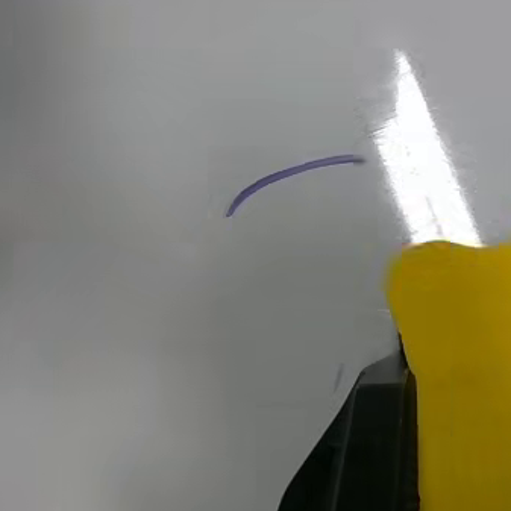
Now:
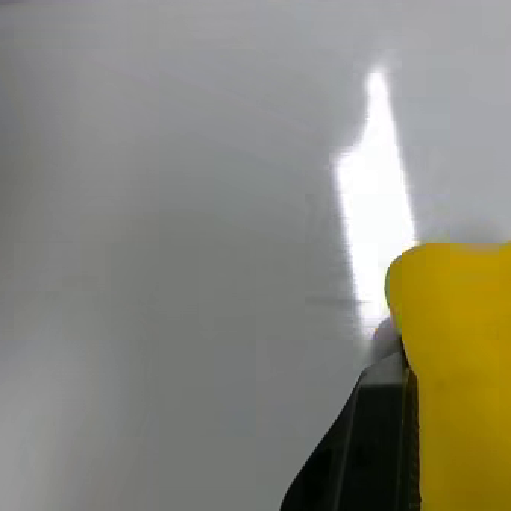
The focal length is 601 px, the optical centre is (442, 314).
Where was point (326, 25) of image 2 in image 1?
out of view
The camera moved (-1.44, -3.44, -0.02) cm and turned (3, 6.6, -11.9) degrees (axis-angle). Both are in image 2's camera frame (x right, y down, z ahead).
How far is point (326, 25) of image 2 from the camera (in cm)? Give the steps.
Match in image 1: out of view, so can't triangulate
Estimated depth ≈ 13.4 cm
